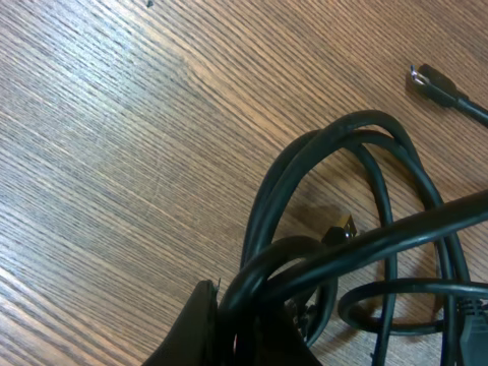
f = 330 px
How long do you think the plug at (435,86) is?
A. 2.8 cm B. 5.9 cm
A. 2.8 cm
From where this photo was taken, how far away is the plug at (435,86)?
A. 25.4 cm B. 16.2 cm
B. 16.2 cm
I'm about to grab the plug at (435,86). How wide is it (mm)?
14 mm.
